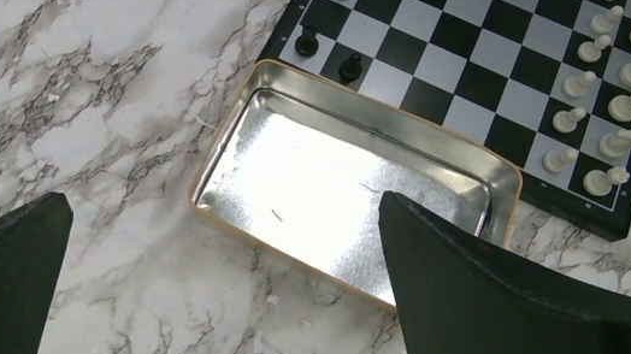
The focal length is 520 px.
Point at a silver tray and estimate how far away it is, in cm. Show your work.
Location: (301, 166)
Opposite edges: (321, 271), (396, 110)
Apparent size = sqrt((396 - 321)^2 + (271 - 110)^2) = 178 px
Actual size ≈ 12.1 cm
Distance = focal length * actual size / apparent size = 520 * 12.1 / 178 = 35.3 cm
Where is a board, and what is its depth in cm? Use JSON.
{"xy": [475, 4], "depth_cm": 40.9}
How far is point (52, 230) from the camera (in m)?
0.134
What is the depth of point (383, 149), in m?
0.382
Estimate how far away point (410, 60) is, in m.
0.393
